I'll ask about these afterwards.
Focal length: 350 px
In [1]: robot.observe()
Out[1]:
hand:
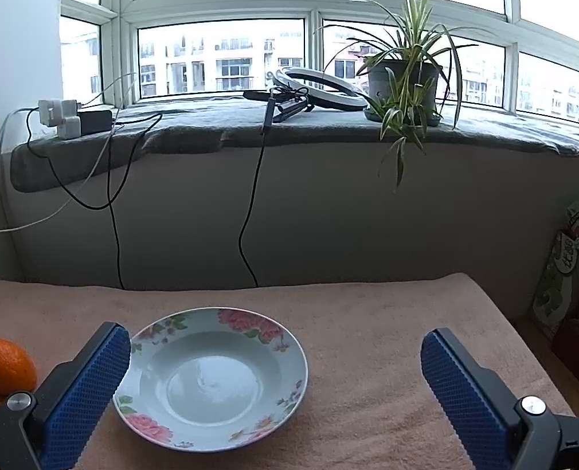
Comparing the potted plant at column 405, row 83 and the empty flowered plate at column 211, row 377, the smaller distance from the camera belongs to the empty flowered plate.
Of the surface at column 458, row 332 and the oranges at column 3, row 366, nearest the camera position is the oranges at column 3, row 366.
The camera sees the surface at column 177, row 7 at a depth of 101.7cm.
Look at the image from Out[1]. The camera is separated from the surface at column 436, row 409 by 27.5cm.
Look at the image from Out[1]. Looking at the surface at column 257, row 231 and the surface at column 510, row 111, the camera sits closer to the surface at column 257, row 231.
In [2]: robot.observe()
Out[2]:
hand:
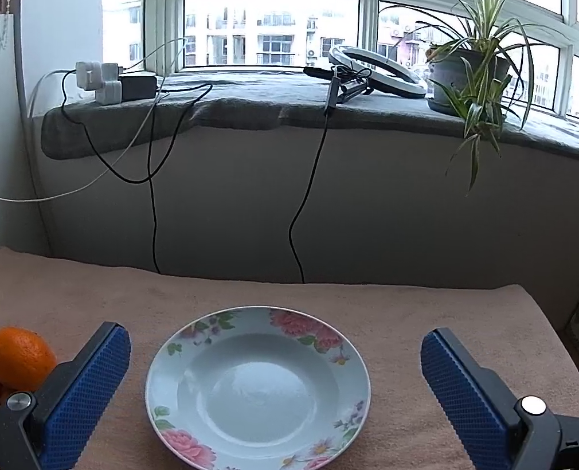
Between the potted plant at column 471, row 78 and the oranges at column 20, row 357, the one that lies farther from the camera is the potted plant.
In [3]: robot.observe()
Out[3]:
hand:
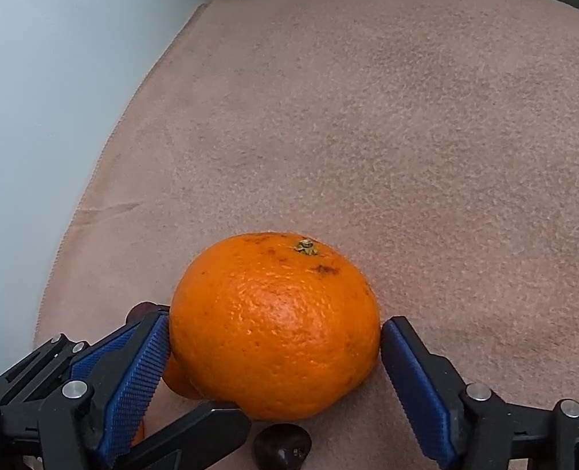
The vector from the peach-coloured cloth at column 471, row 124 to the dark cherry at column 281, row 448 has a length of 14.9cm.
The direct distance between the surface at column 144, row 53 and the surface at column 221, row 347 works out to 29.2cm.
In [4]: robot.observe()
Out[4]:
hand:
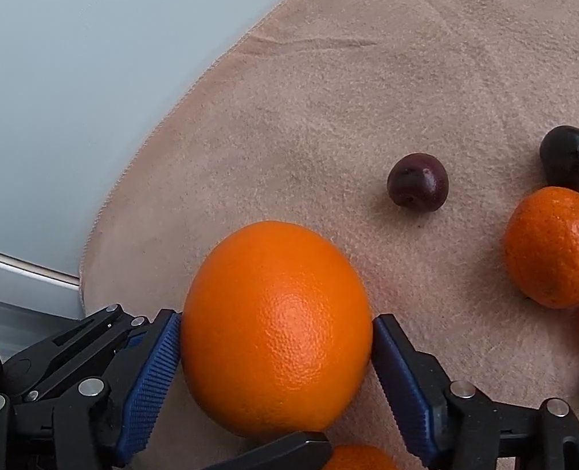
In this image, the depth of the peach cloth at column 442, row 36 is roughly 15.0cm.
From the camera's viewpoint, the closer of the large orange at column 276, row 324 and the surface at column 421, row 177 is the large orange at column 276, row 324.
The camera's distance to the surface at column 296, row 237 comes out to 10.9cm.
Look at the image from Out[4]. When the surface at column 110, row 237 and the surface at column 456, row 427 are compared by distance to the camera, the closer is the surface at column 456, row 427.
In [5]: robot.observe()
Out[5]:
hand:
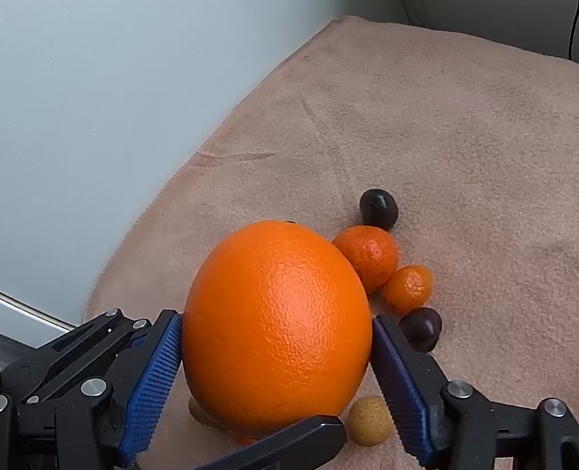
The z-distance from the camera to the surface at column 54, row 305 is 30.8cm.
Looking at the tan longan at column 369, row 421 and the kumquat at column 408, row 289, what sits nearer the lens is the tan longan.
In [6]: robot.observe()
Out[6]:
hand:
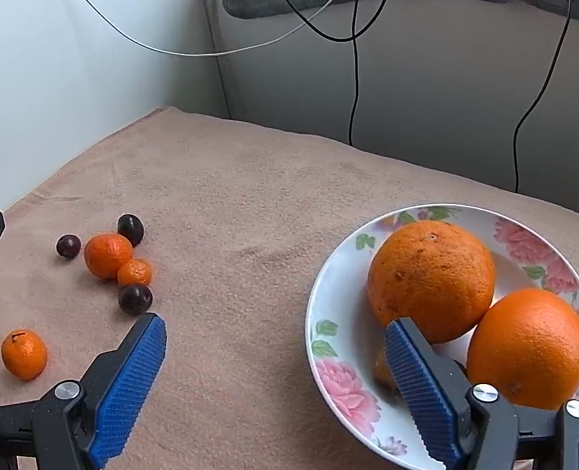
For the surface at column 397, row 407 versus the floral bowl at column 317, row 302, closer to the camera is the surface at column 397, row 407.
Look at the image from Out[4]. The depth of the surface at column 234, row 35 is 21.1cm.
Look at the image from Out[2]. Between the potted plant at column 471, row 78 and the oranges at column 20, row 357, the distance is 57.3cm.
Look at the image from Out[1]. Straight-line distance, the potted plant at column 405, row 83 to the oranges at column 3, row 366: 56.4cm.
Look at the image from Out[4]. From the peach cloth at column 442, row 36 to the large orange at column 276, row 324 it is 16.2cm.
